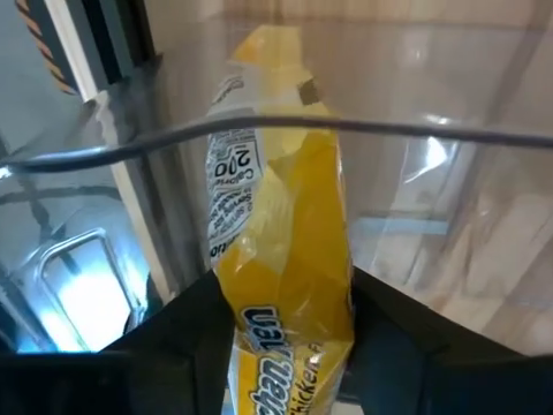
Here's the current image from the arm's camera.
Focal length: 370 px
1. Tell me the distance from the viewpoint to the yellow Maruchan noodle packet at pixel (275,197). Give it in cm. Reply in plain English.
The depth of the yellow Maruchan noodle packet at pixel (275,197) is 7.9 centimeters.
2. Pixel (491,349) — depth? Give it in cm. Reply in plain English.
The distance from the camera to pixel (491,349) is 6.1 centimeters.
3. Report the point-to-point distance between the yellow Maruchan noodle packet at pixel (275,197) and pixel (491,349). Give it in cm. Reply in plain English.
The distance of the yellow Maruchan noodle packet at pixel (275,197) from pixel (491,349) is about 4.6 centimeters.
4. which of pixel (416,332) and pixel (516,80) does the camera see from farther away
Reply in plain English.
Comparing pixel (516,80) and pixel (416,332), the more distant object is pixel (516,80).
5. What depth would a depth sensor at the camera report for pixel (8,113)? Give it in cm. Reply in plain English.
From the viewpoint of this photo, pixel (8,113) is 132.2 centimeters away.
